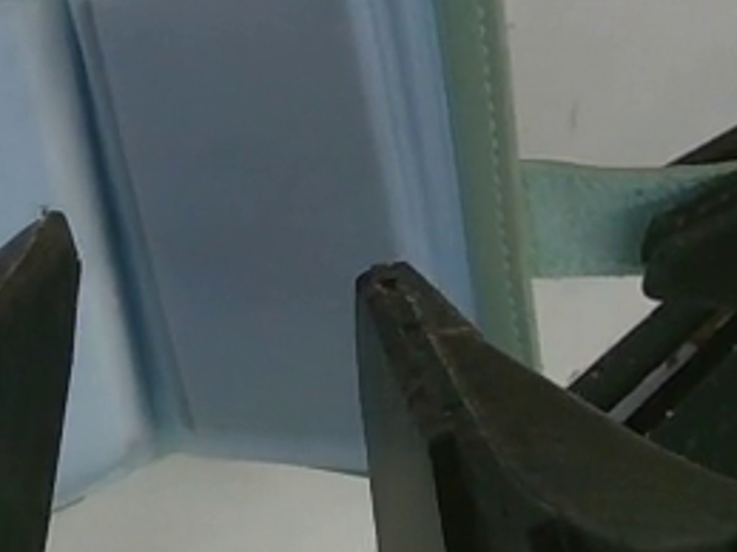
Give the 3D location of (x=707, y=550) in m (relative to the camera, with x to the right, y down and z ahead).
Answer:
(0.013, 0.010, 0.044)

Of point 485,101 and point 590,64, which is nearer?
point 485,101

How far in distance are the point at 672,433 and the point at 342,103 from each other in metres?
0.222

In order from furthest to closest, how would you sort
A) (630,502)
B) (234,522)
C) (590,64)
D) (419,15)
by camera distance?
(590,64) → (234,522) → (419,15) → (630,502)

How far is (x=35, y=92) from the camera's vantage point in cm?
19.3

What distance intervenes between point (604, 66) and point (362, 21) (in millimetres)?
157

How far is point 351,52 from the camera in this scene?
0.166 meters

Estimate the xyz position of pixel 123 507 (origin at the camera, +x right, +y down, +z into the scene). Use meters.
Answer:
(-0.050, 0.047, 0.228)

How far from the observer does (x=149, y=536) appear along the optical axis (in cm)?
23.4

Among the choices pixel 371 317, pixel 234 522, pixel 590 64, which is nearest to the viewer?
pixel 371 317

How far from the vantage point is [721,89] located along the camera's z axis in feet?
1.122

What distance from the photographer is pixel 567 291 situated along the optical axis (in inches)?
12.22

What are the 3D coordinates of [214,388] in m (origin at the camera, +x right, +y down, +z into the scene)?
(-0.029, 0.020, 0.207)

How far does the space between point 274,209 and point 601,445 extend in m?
0.104

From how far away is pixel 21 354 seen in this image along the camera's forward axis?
117mm

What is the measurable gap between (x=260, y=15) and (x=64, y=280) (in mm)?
56

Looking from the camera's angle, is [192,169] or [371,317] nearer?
[371,317]

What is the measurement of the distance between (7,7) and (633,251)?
11.4 cm

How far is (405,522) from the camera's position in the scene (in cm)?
10.7

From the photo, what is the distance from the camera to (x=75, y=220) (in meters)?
0.200

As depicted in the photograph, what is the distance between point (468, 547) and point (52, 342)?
0.239 feet

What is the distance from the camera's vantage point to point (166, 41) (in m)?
0.182

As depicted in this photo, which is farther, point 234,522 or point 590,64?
point 590,64
